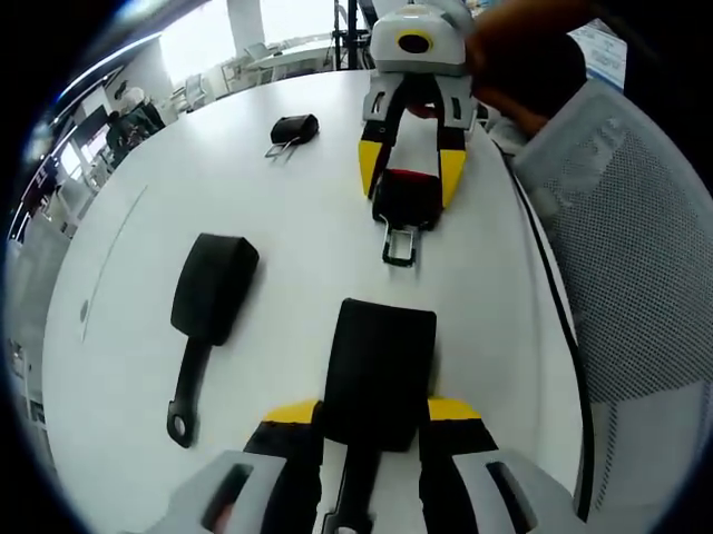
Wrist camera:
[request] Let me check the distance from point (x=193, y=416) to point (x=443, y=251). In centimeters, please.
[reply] 22.2 cm
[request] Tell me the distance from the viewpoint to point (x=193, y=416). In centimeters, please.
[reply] 11.4 cm
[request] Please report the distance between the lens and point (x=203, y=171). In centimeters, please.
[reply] 23.3 cm
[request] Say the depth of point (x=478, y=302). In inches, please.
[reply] 5.8 in
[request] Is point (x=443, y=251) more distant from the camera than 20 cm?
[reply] No
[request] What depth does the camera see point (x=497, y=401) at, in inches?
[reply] 4.7 in
